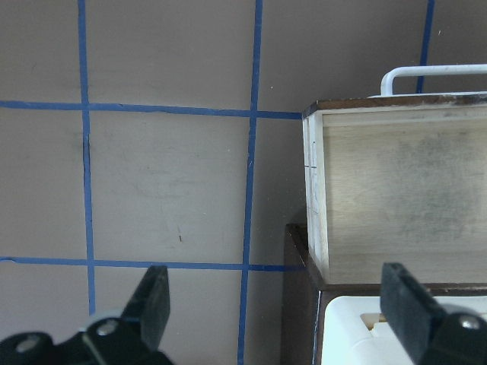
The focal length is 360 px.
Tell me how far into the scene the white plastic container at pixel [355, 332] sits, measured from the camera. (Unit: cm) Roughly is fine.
That's 29 centimetres.
